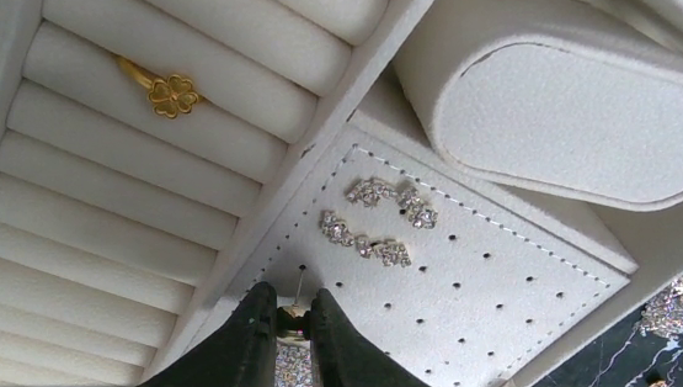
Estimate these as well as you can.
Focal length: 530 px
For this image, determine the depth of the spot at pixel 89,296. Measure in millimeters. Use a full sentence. The range from the camera to the spot at pixel 89,296 is 143 mm.
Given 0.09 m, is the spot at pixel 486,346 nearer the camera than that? nope
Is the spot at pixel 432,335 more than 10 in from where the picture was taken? nope
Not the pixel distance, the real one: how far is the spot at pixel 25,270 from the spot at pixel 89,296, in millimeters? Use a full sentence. The 3D distance between the spot at pixel 25,270 and the spot at pixel 89,296 comes to 18 mm.
